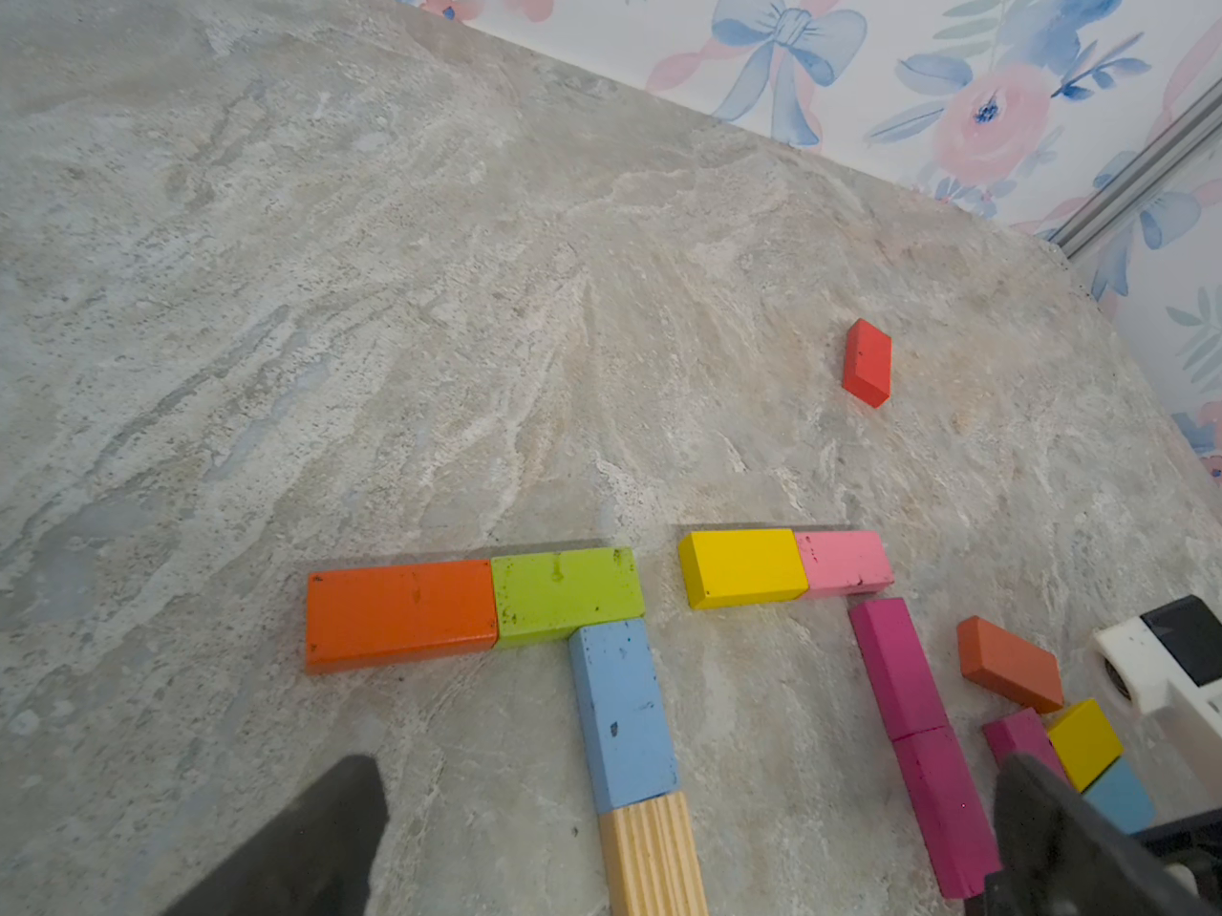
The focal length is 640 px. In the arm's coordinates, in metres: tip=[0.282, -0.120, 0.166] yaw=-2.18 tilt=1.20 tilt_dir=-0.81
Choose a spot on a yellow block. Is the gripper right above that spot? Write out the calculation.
Yellow block: pixel (739, 565)
Going straight down, the gripper lands at: (475, 881)
Error right in the image ~ 0.091 m
Error up in the image ~ 0.113 m
Image right, in the arm's axes = (cos(yaw), sin(yaw)) = (cos(-2.18), sin(-2.18)) = (-0.572, -0.820)
Image up, in the arm's axes = (-sin(yaw), cos(yaw)) = (0.820, -0.572)
Move = error right * image right + error up * image up = 0.091 * (-0.572, -0.820) + 0.113 * (0.820, -0.572) = (0.041, -0.139) m
New position = tip + move = (0.282, -0.120) + (0.041, -0.139) = (0.323, -0.259) m
Distance to move = sqrt(0.041**2 + (-0.139)**2) = 0.145 m
Lined up (within 0.02 m)? 0.145 >= 0.02, so no
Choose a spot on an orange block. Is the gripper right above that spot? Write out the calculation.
Orange block: pixel (396, 613)
Going straight down, the gripper lands at: (475, 881)
Error right in the image ~ -0.044 m
Error up in the image ~ 0.067 m
Image right, in the arm's axes = (cos(yaw), sin(yaw)) = (cos(-2.18), sin(-2.18)) = (-0.572, -0.820)
Image up, in the arm's axes = (-sin(yaw), cos(yaw)) = (0.820, -0.572)
Move = error right * image right + error up * image up = -0.044 * (-0.572, -0.820) + 0.067 * (0.820, -0.572) = (0.080, -0.002) m
New position = tip + move = (0.282, -0.120) + (0.080, -0.002) = (0.362, -0.122) m
Distance to move = sqrt(0.080**2 + (-0.002)**2) = 0.080 m
Lined up (within 0.02 m)? 0.080 >= 0.02, so no
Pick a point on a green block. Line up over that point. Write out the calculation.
Green block: pixel (555, 589)
Going straight down, the gripper lands at: (475, 881)
Error right in the image ~ 0.009 m
Error up in the image ~ 0.085 m
Image right, in the arm's axes = (cos(yaw), sin(yaw)) = (cos(-2.18), sin(-2.18)) = (-0.572, -0.820)
Image up, in the arm's axes = (-sin(yaw), cos(yaw)) = (0.820, -0.572)
Move = error right * image right + error up * image up = 0.009 * (-0.572, -0.820) + 0.085 * (0.820, -0.572) = (0.065, -0.056) m
New position = tip + move = (0.282, -0.120) + (0.065, -0.056) = (0.347, -0.176) m
Distance to move = sqrt(0.065**2 + (-0.056)**2) = 0.086 m
Lined up before the move (within 0.02 m)? 0.086 >= 0.02, so no
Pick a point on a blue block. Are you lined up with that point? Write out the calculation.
Blue block: pixel (632, 760)
Going straight down, the gripper lands at: (475, 881)
Error right in the image ~ 0.044 m
Error up in the image ~ 0.033 m
Image right, in the arm's axes = (cos(yaw), sin(yaw)) = (cos(-2.18), sin(-2.18)) = (-0.572, -0.820)
Image up, in the arm's axes = (-sin(yaw), cos(yaw)) = (0.820, -0.572)
Move = error right * image right + error up * image up = 0.044 * (-0.572, -0.820) + 0.033 * (0.820, -0.572) = (0.002, -0.055) m
New position = tip + move = (0.282, -0.120) + (0.002, -0.055) = (0.284, -0.175) m
Distance to move = sqrt(0.002**2 + (-0.055)**2) = 0.055 m
Lined up (within 0.02 m)? 0.055 >= 0.02, so no
